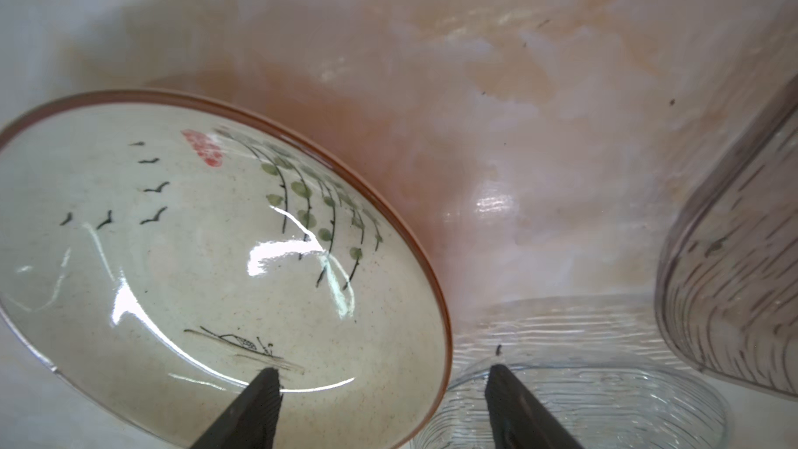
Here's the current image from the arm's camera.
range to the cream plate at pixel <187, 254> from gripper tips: 4.1 inches
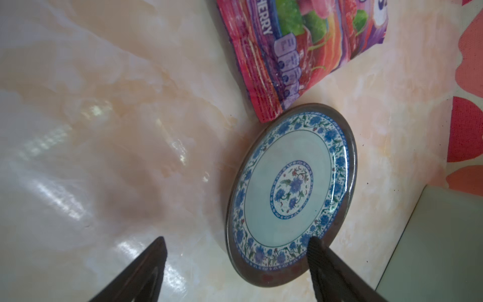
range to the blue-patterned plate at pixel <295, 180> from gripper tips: 3.5 inches
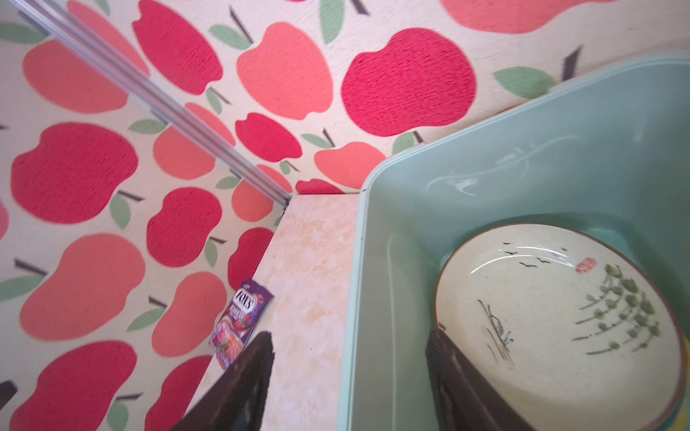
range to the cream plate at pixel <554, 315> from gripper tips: 9.7 inches
